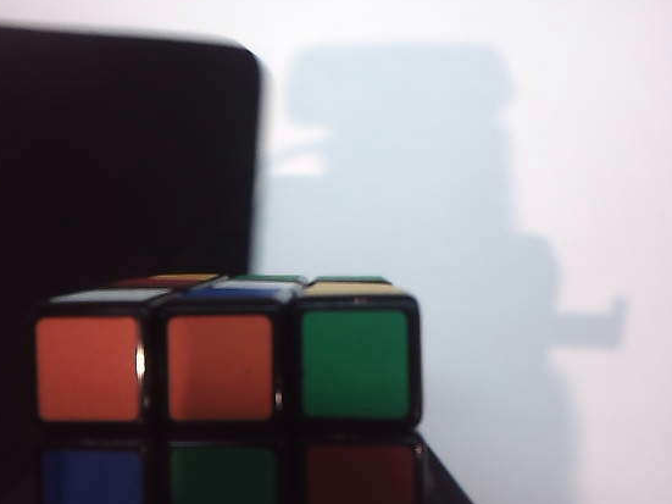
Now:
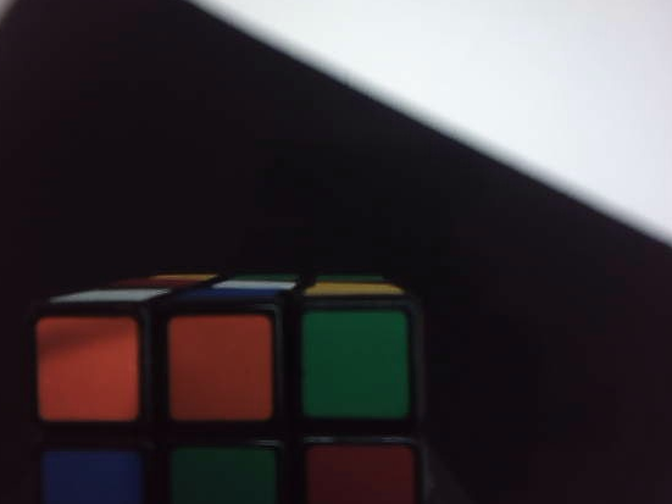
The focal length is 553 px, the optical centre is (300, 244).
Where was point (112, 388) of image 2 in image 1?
moved
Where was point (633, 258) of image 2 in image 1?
[97, 69]
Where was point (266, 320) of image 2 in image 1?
moved
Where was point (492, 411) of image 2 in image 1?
[35, 245]
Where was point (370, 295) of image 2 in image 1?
on the gripper
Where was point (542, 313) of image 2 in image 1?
[44, 148]
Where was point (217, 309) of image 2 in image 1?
on the gripper
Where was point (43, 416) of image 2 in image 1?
on the gripper
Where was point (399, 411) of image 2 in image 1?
on the gripper
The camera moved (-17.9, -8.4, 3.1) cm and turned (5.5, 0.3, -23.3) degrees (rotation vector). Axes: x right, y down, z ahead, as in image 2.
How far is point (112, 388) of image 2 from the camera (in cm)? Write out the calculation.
Same point in image 1: it moved, so can't triangulate
Estimated depth ~ 8.2 cm
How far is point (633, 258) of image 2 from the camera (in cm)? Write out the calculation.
Same point in image 1: (97, 69)
Lens distortion: small
Without the rotation = (97, 69) rotated by (-5.5, -0.3, 23.3) degrees = (173, 60)
Shift in x = 173 - 633 = -460 px
Pixels from centre = 173 - 300 = -127 px
Depth = (focal length * move right - pixels from centre * move ahead) / shift = (553 * (-17.9) - (-127) * 3.1) / (-460) = (-9898.7 - (-393.7)) / (-460) = -9505 / (-460) = 20.7 cm
